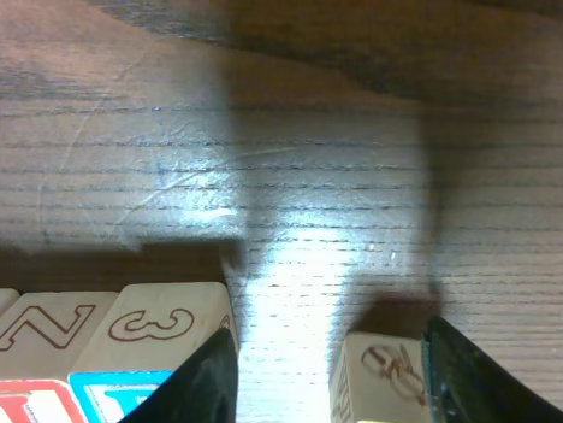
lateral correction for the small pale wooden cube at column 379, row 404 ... right
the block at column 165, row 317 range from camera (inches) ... 4
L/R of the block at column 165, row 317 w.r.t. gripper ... left
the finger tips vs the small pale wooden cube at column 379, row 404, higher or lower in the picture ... higher
